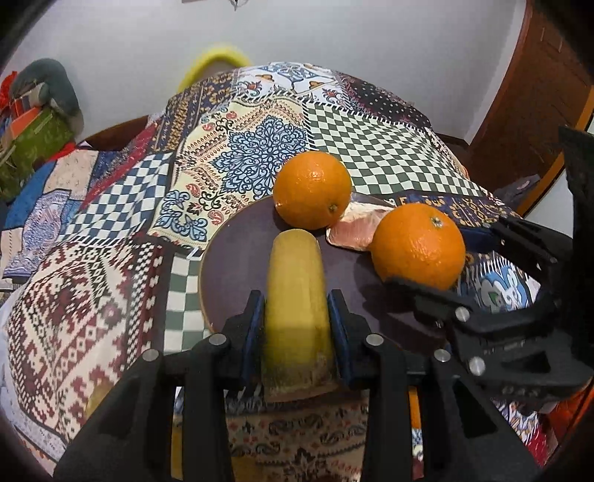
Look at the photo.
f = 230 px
Am I right that the spot at pixel x=391, y=280 is closer to the camera than the spot at pixel x=355, y=345, or not? Write 1 for yes and 0 for no. -> 0
Am I right that the spot at pixel x=379, y=291 is closer to the camera than the spot at pixel x=268, y=287, or not? Write 1 for yes and 0 for no. -> 0
Am I right that the spot at pixel x=270, y=178 is closer to the camera than the spot at pixel x=421, y=289, or not? Write 1 for yes and 0 for no. -> 0
How distant is the spot at pixel x=355, y=345 from the spot at pixel x=379, y=291? Measure in mm. -> Roughly 92 mm.
please estimate depth for the spot at pixel x=215, y=215
Measure in mm. -> 201 mm or so.
